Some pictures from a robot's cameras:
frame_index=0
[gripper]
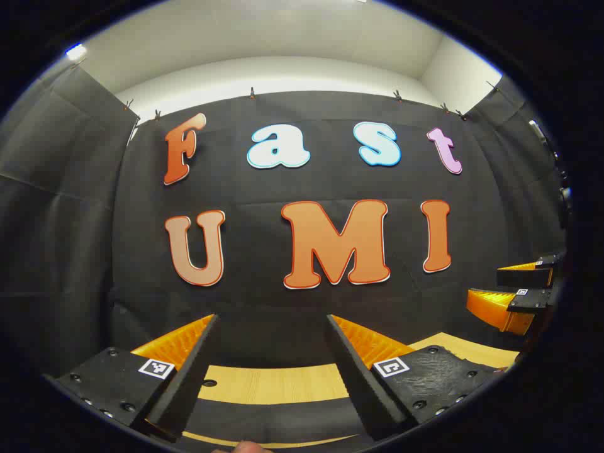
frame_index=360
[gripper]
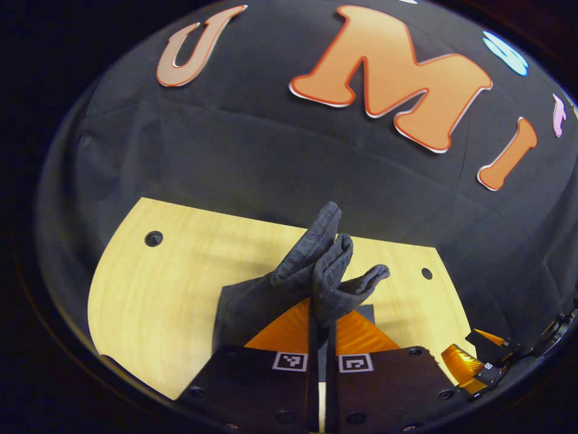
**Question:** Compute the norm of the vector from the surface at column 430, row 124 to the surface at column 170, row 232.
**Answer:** about 58.0 centimetres

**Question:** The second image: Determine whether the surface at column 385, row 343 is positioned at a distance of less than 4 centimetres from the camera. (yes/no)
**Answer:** no

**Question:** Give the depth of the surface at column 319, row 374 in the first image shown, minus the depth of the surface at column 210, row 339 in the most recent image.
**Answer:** 27.9 centimetres

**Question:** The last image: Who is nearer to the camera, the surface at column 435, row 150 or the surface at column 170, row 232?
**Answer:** the surface at column 435, row 150

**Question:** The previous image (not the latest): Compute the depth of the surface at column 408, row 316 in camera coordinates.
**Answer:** about 54.0 centimetres

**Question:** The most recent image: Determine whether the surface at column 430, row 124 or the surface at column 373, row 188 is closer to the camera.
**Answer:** the surface at column 430, row 124

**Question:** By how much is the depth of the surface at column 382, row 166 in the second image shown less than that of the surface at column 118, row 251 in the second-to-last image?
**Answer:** 36.7 centimetres

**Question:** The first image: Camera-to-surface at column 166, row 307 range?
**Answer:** about 67.4 centimetres

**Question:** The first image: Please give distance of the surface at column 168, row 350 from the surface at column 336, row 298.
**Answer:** about 64.2 centimetres

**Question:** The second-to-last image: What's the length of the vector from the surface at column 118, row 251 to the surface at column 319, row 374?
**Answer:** about 111.3 centimetres

